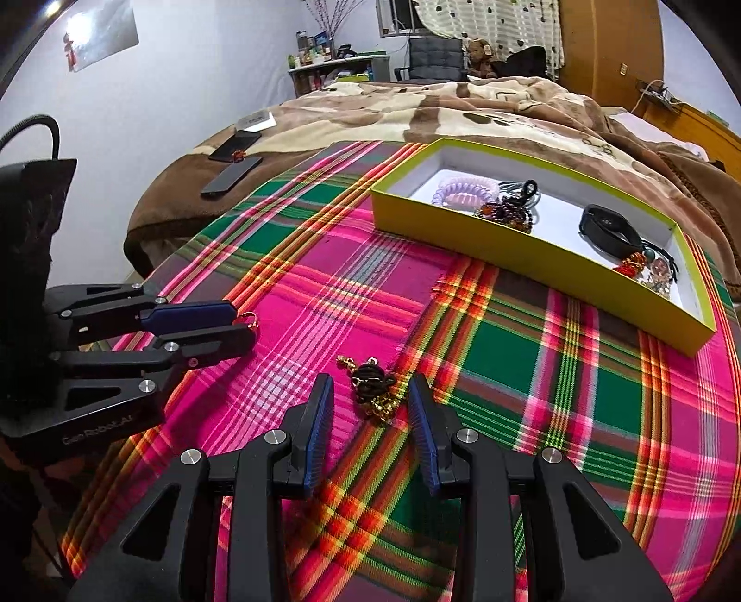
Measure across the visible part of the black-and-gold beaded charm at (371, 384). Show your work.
True size ≈ 1.8 cm
Endpoints: (353, 393), (391, 375)
Apparent size = √((391 - 353)² + (393 - 375)²) = 42 px
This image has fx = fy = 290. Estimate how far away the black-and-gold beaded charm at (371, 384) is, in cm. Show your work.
Depth = focal length · true size / apparent size = 290 · 1.8 / 42 = 12.4 cm
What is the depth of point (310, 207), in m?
0.25
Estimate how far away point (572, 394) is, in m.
0.11
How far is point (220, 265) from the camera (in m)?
0.21
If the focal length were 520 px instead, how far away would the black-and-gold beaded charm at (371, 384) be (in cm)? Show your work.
Depth = focal length · true size / apparent size = 520 · 1.8 / 42 = 22.3 cm
